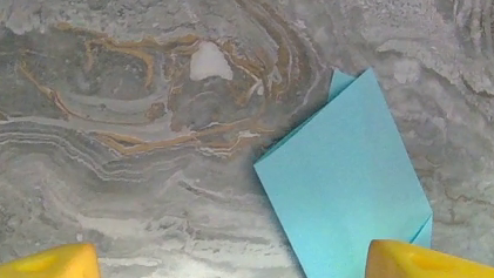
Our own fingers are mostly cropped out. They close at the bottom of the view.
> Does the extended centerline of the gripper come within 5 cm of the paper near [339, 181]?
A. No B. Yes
A
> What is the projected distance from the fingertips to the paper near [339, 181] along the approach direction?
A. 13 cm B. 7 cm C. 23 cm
A
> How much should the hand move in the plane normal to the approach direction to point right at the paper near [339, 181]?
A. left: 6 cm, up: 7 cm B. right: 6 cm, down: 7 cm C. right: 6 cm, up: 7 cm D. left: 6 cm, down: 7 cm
B
